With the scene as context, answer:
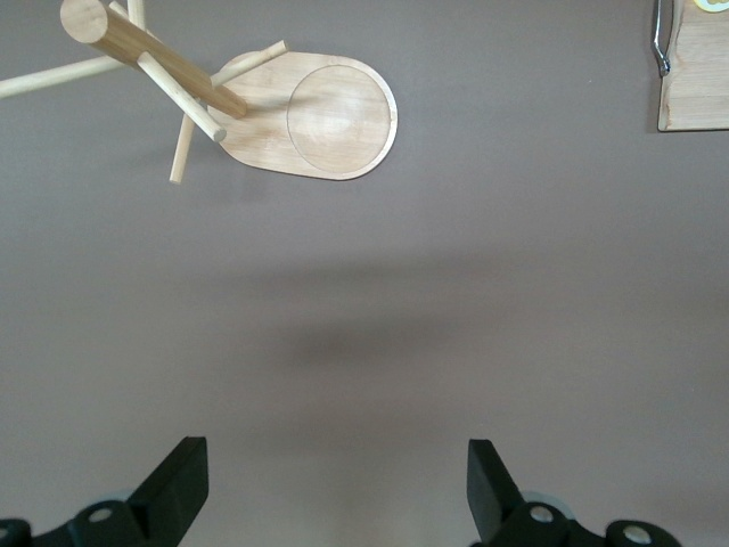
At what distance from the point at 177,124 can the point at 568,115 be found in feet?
1.476

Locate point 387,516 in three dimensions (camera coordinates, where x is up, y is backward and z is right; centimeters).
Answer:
(-33.7, -62.0, 2.8)

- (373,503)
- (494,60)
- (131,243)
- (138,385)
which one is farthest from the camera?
(373,503)

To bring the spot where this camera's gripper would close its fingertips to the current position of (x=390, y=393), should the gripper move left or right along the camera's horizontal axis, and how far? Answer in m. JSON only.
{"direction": "right", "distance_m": 0.039}

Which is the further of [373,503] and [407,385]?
[373,503]

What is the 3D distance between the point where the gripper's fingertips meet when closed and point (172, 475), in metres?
0.061

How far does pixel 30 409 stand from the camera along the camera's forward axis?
1.891ft

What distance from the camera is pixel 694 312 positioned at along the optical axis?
1.837 ft

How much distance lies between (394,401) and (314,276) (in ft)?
0.644

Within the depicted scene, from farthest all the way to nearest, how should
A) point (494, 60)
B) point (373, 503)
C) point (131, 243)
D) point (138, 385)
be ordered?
point (373, 503), point (138, 385), point (131, 243), point (494, 60)

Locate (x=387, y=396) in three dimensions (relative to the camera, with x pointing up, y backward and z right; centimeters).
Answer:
(-15.4, -57.9, 2.6)

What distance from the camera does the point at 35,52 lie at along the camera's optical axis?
0.481 m

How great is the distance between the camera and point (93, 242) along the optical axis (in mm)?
530

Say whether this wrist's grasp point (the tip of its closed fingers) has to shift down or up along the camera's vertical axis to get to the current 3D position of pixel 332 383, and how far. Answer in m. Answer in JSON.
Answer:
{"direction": "down", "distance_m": 0.074}

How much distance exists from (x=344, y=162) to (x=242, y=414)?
35.0 centimetres

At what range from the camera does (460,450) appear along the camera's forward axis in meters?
0.597

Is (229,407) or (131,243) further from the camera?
(229,407)

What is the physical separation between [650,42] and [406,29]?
0.276 meters

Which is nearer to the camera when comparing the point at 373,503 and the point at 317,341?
the point at 317,341

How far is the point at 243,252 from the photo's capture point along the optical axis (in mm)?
536

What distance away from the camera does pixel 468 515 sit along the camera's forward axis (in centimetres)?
62.0

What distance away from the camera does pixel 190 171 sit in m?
0.513

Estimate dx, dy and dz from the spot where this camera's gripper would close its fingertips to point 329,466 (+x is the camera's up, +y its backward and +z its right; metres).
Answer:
(-0.195, -0.437, -0.042)

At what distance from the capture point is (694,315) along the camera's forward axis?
0.560 metres

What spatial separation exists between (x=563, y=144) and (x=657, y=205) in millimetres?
142

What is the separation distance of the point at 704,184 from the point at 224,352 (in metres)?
0.624

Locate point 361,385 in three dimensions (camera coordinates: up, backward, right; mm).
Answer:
(-140, -575, -8)
